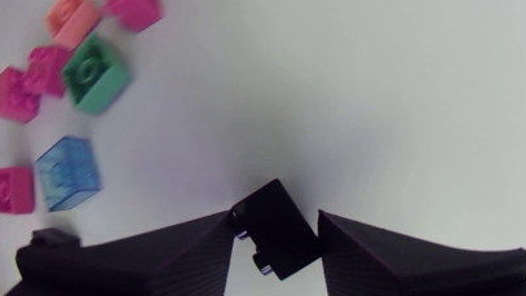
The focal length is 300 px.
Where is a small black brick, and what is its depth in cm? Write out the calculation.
Pixel: (281, 241)
Opposite edges: (250, 196), (299, 269)
Size in pixels = √((299 - 250)² + (269 - 196)²) = 88 px
Actual size ≈ 3.1 cm
Distance from the camera = focal length × actual size / size in pixels = 300 × 3.1 / 88 = 10.6 cm
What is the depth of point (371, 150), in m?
0.128
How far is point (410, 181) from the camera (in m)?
0.124
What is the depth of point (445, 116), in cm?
12.6
